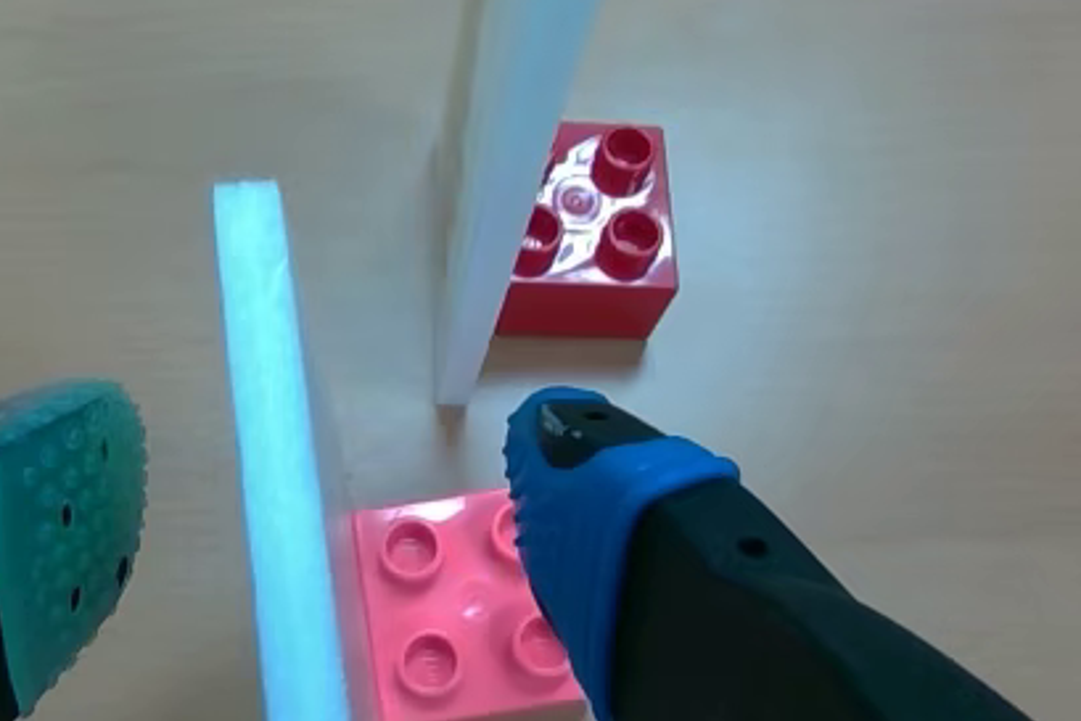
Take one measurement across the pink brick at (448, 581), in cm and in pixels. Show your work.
True size: about 3.3 cm
Edge pixels: (434, 500), (473, 718)
Size in the image = sqrt((473 - 434)^2 + (718 - 500)^2) = 221 px
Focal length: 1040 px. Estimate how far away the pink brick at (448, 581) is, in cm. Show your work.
Distance = focal length * true size / size in the image = 1040 * 3.3 / 221 = 15.5 cm
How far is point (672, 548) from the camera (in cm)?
7.6
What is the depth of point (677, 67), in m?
0.207
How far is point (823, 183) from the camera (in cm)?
19.8
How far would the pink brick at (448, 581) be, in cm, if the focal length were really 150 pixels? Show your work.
Distance = focal length * true size / size in the image = 150 * 3.3 / 221 = 2.2 cm
